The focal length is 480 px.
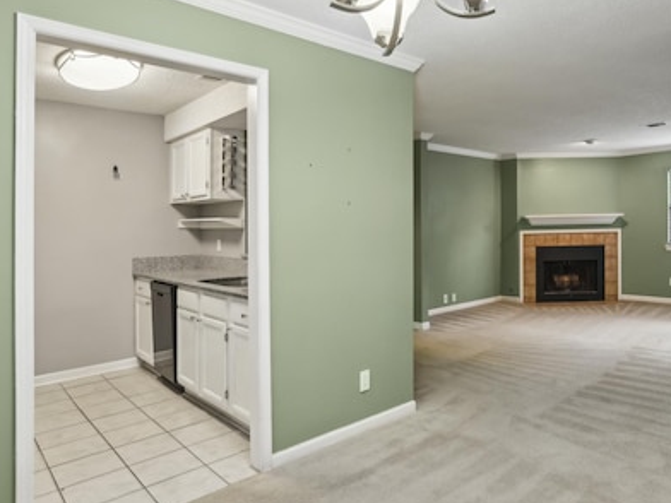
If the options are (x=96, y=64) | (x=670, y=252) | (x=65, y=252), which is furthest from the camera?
(x=670, y=252)

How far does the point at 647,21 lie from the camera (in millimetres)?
2568

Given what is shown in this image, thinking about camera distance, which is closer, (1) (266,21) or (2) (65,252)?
(1) (266,21)

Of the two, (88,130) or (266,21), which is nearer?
(266,21)

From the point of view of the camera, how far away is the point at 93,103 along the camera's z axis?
15.7 ft

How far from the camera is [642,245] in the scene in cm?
750

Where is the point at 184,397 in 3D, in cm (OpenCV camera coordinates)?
(-118, 117, 419)

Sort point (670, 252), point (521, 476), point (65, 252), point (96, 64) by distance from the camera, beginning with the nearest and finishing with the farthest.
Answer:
point (521, 476), point (96, 64), point (65, 252), point (670, 252)

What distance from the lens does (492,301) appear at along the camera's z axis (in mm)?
8142

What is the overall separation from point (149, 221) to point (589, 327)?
17.8ft

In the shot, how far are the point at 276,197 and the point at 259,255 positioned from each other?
0.35 m

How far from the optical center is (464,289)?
7.71 metres

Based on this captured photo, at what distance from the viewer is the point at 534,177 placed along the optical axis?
7921mm

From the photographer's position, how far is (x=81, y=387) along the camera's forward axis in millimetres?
4625

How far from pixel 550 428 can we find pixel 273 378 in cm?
185

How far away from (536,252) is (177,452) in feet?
21.8

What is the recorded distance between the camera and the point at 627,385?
149 inches

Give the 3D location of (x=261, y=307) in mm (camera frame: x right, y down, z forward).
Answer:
(-393, 301, 2789)

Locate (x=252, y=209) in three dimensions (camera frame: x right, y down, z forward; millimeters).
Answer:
(-446, -243, 2782)

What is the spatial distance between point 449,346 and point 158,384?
2.94 m

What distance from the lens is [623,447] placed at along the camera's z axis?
2.77 meters

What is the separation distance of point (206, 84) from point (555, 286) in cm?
658

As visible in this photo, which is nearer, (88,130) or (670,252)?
(88,130)
